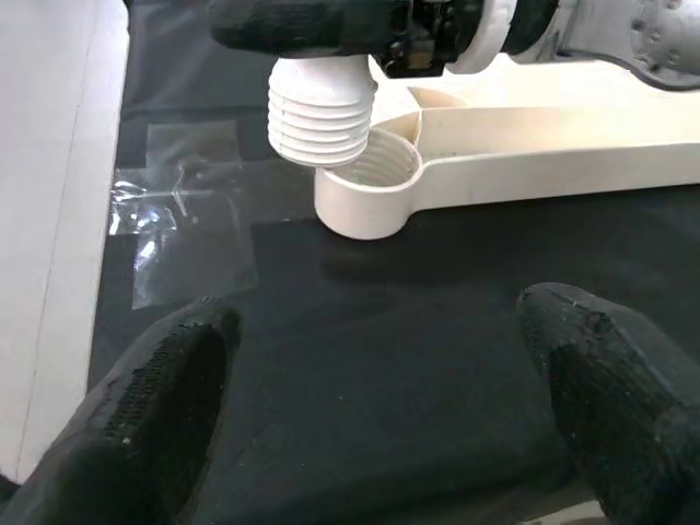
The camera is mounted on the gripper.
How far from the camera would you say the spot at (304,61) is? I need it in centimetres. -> About 15.2 centimetres.
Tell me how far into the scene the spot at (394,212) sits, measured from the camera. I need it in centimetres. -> About 22.0 centimetres.
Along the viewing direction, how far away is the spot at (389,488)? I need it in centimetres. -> About 16.5 centimetres.
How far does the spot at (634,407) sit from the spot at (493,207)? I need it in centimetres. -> About 20.9 centimetres.
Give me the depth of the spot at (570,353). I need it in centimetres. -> About 7.6 centimetres.
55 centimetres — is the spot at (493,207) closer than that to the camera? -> Yes.
